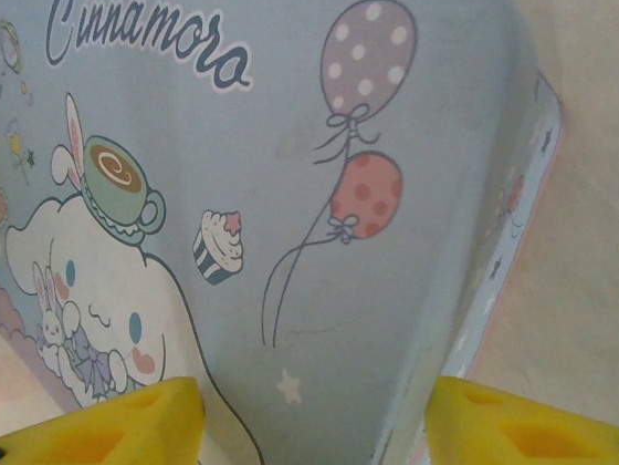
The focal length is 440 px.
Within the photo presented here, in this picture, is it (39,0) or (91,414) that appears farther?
(39,0)

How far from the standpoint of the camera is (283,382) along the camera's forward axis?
0.08 meters

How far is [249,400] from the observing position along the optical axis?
0.283ft

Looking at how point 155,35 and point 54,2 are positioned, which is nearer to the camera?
point 155,35

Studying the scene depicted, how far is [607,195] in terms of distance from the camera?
10.9 centimetres

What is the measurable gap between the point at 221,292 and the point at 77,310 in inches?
2.36

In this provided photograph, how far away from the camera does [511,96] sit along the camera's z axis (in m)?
0.07

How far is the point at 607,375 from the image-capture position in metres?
0.11

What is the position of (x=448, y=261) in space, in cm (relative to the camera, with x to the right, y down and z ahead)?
(2.2, 0.5, 7.1)

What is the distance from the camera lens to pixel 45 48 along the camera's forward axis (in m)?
0.12

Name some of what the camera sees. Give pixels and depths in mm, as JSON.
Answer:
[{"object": "lid", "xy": [286, 190], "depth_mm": 80}]

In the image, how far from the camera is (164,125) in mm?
95

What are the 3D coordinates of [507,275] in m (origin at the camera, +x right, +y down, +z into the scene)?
(0.056, 0.012, 0.124)

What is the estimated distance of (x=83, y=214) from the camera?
0.12m

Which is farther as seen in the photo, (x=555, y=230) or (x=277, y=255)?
(x=555, y=230)

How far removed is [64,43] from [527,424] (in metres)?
0.14

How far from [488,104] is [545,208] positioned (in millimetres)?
64

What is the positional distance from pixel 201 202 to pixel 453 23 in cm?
5.7
